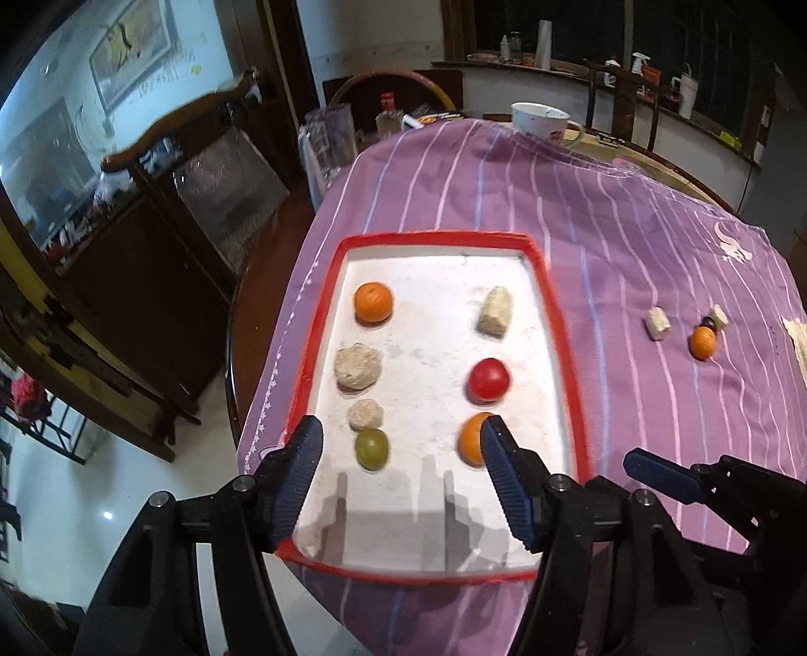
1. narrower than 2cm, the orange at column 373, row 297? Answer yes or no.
No.
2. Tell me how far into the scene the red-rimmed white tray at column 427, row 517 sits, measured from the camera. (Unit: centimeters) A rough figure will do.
Approx. 19cm.
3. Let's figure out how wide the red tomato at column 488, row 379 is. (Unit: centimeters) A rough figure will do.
Approx. 3cm.
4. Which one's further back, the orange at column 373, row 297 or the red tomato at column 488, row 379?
The orange.
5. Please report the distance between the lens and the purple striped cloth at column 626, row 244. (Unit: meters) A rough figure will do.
Approx. 0.32m.
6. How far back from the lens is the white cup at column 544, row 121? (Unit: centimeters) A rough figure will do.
Approx. 37cm.
